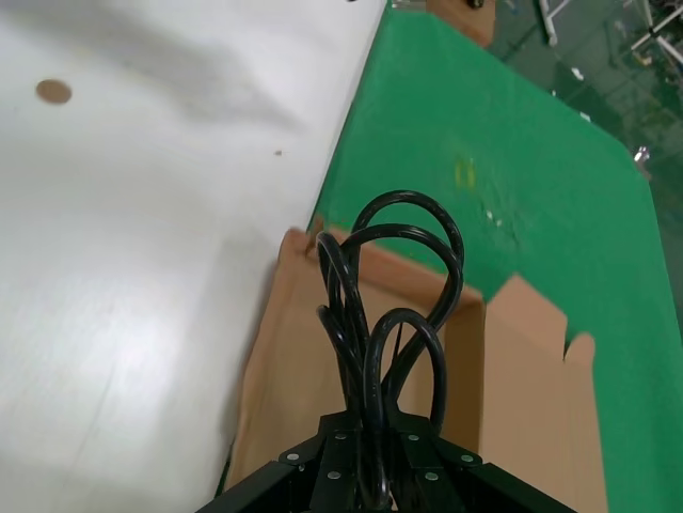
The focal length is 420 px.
* **camera-to-box at <279, 374> distance (mm):** 348
* **camera-to-pixel <194, 130> distance (mm):** 412
* **camera-to-pixel <575, 428> distance (mm):** 468
* **camera-to-pixel <454, 19> distance (mm):** 1378
* **camera-to-pixel <245, 77> distance (mm):** 466
* **camera-to-pixel <465, 283> distance (mm):** 485
